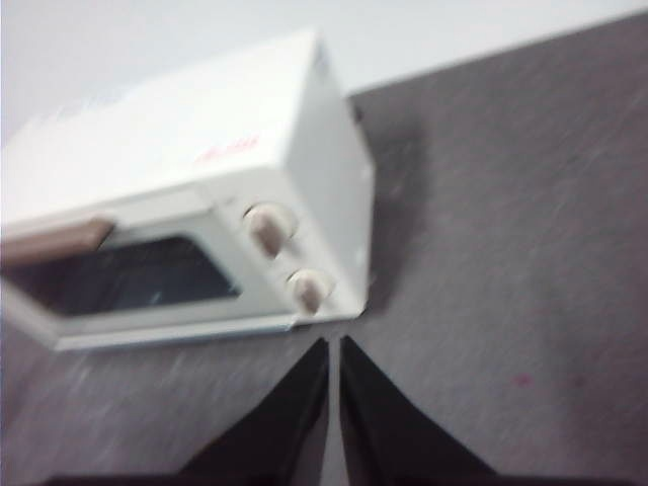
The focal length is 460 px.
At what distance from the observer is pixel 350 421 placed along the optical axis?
3.78 inches

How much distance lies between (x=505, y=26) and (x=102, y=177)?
1.933 ft

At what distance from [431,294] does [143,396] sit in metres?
0.301

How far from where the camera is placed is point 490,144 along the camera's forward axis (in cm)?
54.1

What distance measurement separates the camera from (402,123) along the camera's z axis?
0.636 metres

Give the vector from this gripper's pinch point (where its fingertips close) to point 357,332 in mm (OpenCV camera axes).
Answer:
(23, 55, 300)

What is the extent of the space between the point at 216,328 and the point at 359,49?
491mm

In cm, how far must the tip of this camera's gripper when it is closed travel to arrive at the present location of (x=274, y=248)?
19.8

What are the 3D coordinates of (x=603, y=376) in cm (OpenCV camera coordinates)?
(19.3, 9.6, 32.6)

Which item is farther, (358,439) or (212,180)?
(212,180)

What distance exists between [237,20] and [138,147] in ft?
1.397

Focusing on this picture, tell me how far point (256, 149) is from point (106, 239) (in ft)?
0.503

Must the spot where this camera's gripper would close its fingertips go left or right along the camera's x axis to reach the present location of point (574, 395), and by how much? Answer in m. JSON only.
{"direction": "right", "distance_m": 0.170}

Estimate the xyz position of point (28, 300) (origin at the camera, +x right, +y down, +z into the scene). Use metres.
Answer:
(-0.300, 0.058, 0.454)

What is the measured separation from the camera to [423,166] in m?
0.555

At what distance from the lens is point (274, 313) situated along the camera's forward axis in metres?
0.416

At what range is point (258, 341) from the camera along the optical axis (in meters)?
0.455

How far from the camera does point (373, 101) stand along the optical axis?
70.6 cm

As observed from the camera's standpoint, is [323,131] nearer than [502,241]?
Yes

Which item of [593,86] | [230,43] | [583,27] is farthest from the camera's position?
[230,43]

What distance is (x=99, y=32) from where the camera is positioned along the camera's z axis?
0.728 m

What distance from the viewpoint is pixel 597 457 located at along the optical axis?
0.965ft

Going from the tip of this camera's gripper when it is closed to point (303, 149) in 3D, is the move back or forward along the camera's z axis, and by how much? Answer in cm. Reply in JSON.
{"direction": "forward", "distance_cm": 19.3}

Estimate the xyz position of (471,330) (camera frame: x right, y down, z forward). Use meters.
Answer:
(0.117, 0.075, 0.386)

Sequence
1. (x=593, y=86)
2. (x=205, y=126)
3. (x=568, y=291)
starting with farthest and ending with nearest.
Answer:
1. (x=593, y=86)
2. (x=568, y=291)
3. (x=205, y=126)

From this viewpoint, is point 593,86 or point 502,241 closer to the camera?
point 502,241

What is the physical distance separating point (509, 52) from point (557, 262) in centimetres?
40.0
